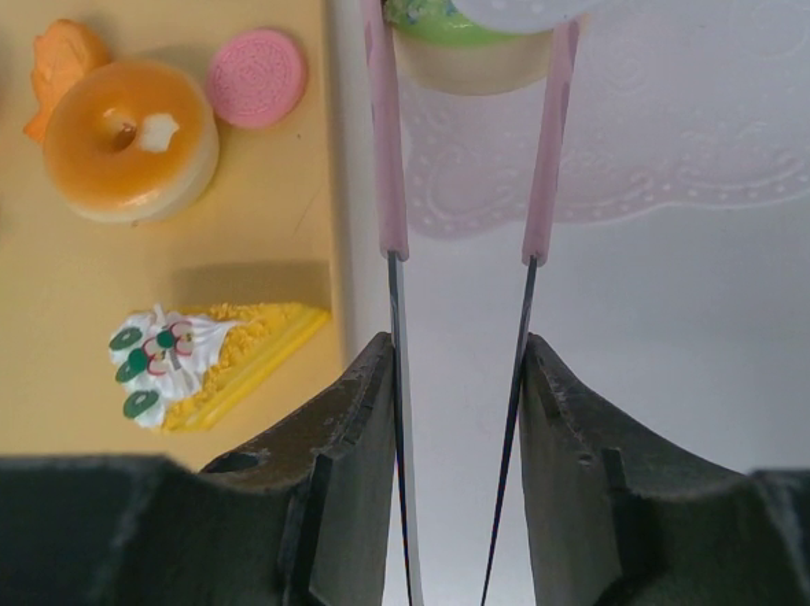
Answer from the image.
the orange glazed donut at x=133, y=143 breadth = 66mm
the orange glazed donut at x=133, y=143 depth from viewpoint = 228mm
